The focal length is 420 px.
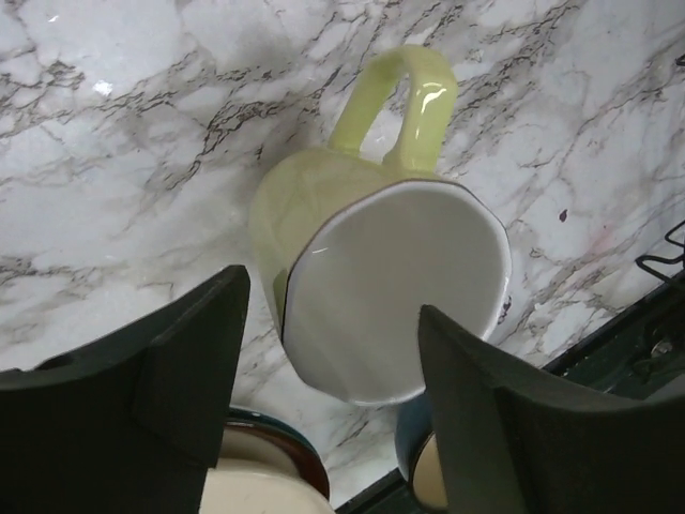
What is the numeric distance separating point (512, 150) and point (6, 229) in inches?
10.84

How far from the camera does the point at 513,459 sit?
72 millimetres

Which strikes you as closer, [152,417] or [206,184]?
[152,417]

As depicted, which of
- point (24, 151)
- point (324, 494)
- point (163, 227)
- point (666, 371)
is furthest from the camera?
point (666, 371)

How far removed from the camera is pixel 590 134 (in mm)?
284

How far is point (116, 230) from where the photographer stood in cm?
20.1

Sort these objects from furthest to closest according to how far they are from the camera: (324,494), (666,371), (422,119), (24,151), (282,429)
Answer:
(666,371), (324,494), (282,429), (24,151), (422,119)

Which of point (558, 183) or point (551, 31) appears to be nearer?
point (551, 31)

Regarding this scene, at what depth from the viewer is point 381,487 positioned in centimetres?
36.5

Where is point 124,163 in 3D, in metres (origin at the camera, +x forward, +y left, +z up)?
(0.191, 0.101, 0.045)

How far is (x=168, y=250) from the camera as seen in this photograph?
214 mm

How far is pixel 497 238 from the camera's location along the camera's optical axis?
139 mm

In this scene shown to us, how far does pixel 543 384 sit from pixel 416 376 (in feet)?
0.27

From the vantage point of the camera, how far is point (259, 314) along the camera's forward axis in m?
0.25

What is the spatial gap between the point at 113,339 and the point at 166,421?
2.4 centimetres

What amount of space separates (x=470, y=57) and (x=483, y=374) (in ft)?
0.66

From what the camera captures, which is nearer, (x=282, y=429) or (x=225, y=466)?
(x=225, y=466)

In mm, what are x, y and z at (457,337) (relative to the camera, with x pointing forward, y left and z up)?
(110, -29, -20)

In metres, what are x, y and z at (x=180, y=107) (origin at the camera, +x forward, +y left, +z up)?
(0.190, 0.075, 0.070)

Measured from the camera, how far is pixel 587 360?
1.304 feet

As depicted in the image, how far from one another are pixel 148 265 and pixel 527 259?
256 mm

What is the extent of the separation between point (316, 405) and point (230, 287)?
0.612ft

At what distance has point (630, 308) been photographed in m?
0.39
